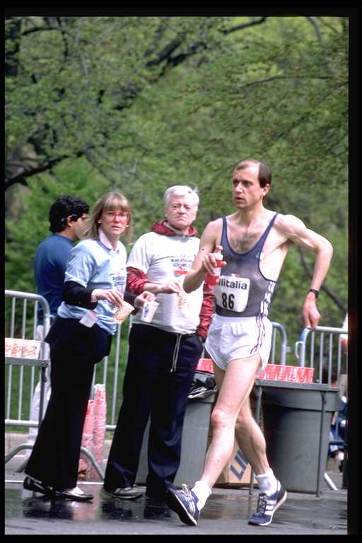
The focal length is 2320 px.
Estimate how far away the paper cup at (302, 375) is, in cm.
1975.0
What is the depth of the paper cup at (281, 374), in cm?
1950.0
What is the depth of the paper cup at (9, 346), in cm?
1831.2
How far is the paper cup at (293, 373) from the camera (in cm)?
1962.5
